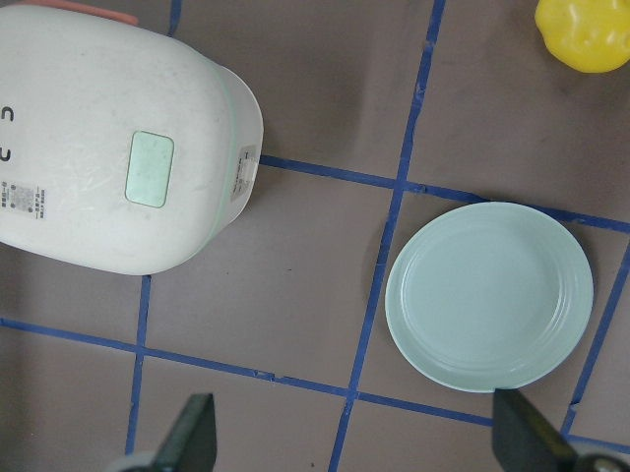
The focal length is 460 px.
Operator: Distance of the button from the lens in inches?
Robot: Around 11.0 in.
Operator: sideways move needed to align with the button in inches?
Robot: It comes to 4.5 in left.
